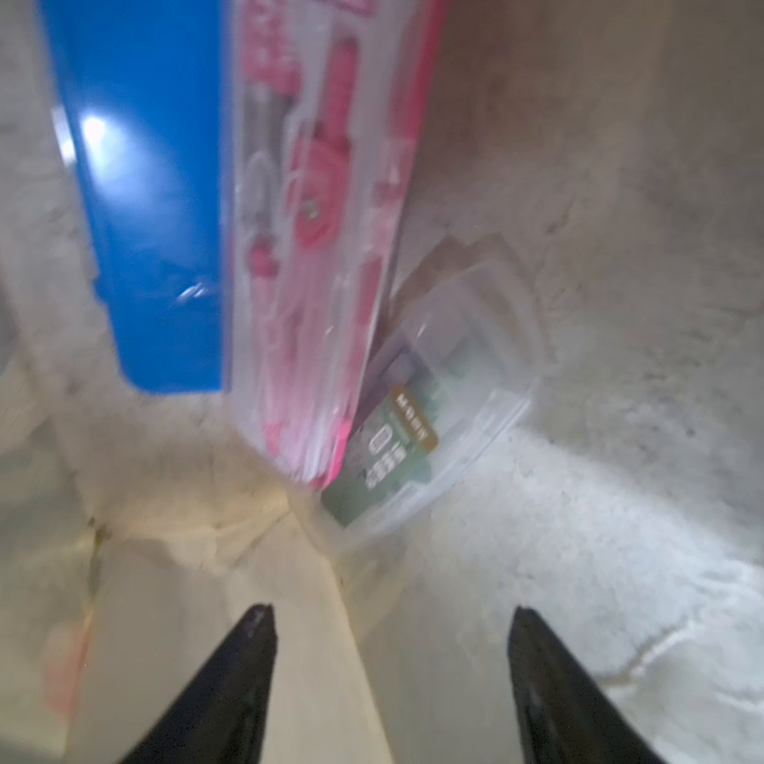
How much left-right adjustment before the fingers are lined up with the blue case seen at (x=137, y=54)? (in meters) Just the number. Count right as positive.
-0.067
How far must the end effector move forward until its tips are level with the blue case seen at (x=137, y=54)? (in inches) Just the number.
2.6
